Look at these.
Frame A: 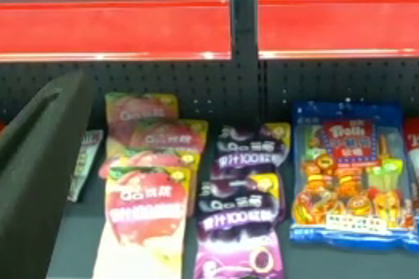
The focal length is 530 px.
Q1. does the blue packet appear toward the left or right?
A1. right

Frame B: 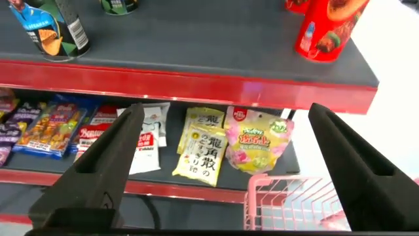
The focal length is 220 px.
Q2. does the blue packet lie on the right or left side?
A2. left

